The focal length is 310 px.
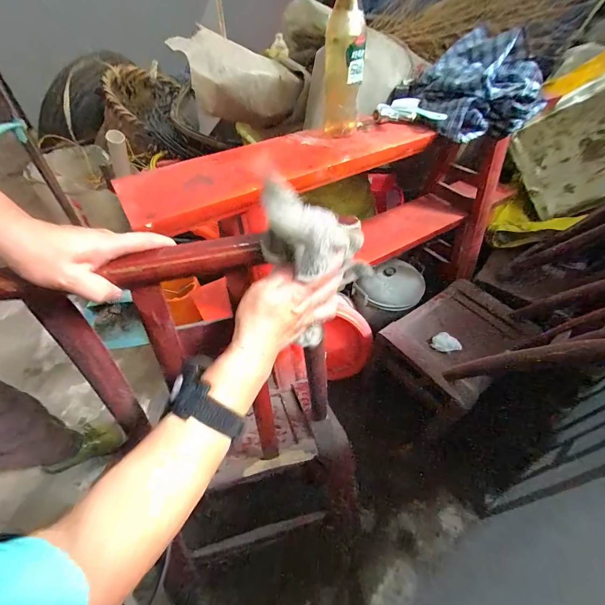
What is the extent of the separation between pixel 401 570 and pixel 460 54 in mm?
1140

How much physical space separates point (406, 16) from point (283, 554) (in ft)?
6.633

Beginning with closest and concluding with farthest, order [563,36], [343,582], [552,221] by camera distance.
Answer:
1. [343,582]
2. [552,221]
3. [563,36]

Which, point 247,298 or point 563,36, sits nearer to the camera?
point 247,298

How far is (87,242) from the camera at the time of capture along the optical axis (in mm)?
279

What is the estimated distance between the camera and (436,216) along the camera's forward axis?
0.856 m

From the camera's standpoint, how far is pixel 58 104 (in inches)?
51.44

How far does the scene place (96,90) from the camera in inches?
52.58

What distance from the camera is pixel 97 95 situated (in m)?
1.344

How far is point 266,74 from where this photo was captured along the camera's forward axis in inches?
24.87

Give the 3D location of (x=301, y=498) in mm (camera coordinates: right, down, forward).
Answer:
(-3, 573, 898)

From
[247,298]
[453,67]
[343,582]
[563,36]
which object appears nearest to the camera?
[247,298]

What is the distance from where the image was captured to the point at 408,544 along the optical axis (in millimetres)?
779

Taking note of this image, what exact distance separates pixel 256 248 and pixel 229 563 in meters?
0.893

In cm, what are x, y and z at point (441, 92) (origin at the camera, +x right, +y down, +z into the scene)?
(26.6, -40.1, 58.8)

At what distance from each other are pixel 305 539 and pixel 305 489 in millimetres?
119

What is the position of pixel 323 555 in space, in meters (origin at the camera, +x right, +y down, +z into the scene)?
(0.055, 0.653, 0.793)

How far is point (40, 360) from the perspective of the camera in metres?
1.192

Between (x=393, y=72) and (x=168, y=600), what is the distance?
1307 millimetres

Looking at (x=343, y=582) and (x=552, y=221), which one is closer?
(x=343, y=582)

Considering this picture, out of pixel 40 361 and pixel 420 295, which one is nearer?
pixel 420 295

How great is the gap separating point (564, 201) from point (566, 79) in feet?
1.287

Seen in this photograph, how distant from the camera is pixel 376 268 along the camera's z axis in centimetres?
107.7
